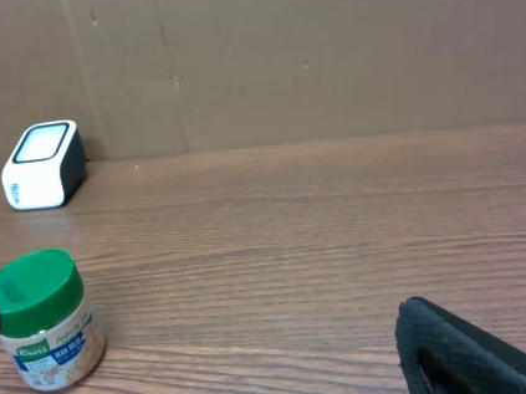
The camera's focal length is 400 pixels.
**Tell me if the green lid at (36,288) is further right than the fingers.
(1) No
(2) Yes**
1

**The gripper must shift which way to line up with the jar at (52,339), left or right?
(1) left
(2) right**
1

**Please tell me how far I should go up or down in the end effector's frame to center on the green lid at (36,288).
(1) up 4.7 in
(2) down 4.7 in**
2

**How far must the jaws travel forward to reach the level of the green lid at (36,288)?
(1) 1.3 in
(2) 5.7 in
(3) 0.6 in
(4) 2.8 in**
2

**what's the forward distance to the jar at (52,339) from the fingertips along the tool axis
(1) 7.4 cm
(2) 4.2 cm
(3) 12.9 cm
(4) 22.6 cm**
3

